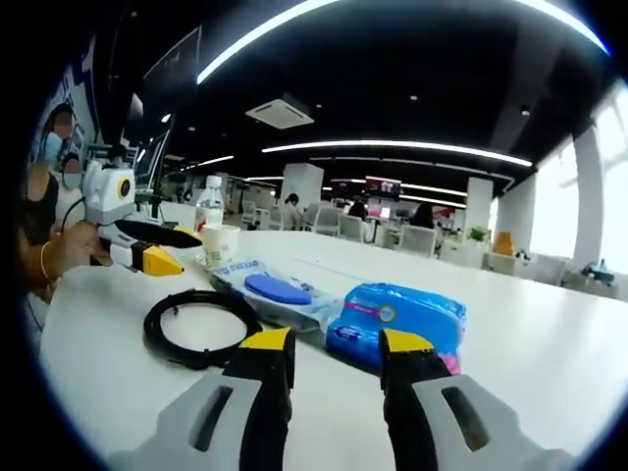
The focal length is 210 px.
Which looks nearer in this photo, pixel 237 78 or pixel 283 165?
pixel 237 78

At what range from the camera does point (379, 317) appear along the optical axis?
18.1cm

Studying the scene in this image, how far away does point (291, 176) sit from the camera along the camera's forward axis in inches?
177.76

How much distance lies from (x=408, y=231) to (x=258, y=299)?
2.137 meters

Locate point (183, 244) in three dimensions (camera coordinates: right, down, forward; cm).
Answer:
(-17.3, 0.8, 20.1)

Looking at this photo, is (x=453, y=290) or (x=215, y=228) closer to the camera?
(x=215, y=228)

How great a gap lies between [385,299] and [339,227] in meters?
2.512

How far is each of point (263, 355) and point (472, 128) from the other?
12.079ft

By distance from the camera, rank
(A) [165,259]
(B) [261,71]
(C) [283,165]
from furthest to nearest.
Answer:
(C) [283,165] > (B) [261,71] > (A) [165,259]

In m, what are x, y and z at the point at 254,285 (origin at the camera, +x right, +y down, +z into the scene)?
(-0.103, 0.064, 0.267)

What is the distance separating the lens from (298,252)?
664mm

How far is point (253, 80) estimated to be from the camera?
218.7cm

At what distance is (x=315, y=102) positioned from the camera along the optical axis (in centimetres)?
273.5

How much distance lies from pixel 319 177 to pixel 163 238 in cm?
462.9

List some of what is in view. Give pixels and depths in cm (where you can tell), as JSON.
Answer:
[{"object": "bracelet", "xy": [43, 270]}, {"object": "coiled black cable", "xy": [201, 324]}, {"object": "blue tissue pack", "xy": [397, 319], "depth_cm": 17.3}, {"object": "red-labelled bottle", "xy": [208, 211], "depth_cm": 34.9}, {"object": "paper cup", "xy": [220, 243], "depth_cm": 32.1}, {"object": "blue lid", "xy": [280, 291], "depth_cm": 26.5}]

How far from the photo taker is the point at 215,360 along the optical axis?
12.7cm

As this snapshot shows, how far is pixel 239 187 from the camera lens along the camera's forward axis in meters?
4.487

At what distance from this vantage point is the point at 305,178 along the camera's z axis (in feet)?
14.909
